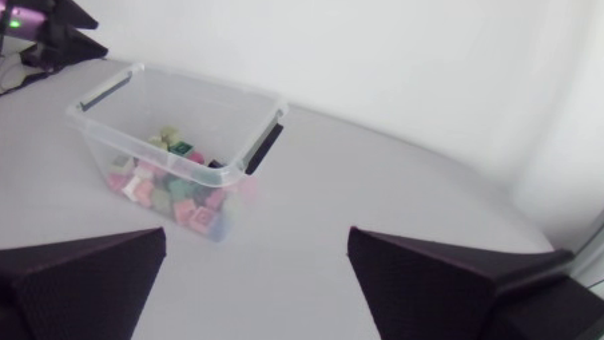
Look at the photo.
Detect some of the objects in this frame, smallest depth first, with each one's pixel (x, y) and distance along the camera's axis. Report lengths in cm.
pink cube: [214, 201], 35.3 cm
pink cube: [153, 170], 36.5 cm
green cube: [179, 189], 36.9 cm
pink cube: [202, 220], 40.3 cm
green cube: [233, 205], 40.5 cm
pink cube: [183, 210], 40.9 cm
green cube: [161, 198], 41.5 cm
pink cube: [143, 192], 42.8 cm
pink cube: [116, 182], 46.4 cm
green cube: [170, 135], 52.2 cm
clear plastic container: [185, 149], 52.8 cm

